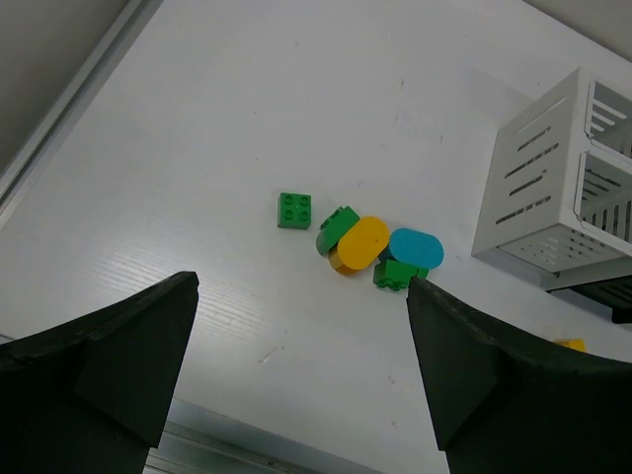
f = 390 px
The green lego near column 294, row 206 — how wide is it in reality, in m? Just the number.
0.03
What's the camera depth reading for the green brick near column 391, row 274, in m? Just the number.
0.39
